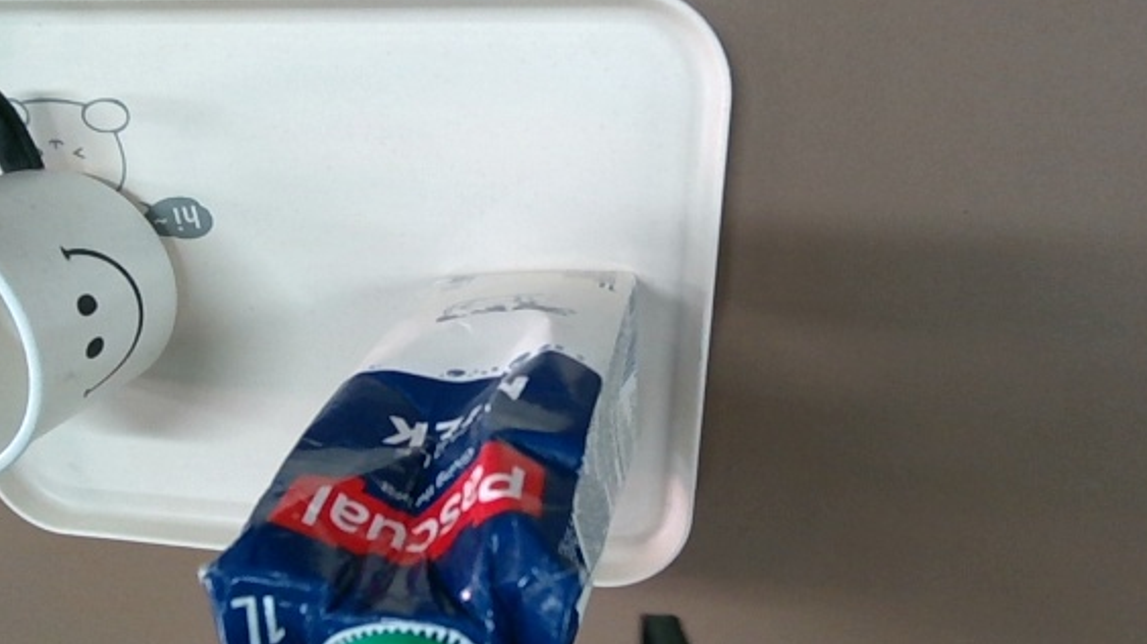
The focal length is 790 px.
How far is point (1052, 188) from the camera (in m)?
0.255
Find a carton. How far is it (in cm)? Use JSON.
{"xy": [455, 481], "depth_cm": 14.2}
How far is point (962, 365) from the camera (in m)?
0.278
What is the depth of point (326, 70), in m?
0.276
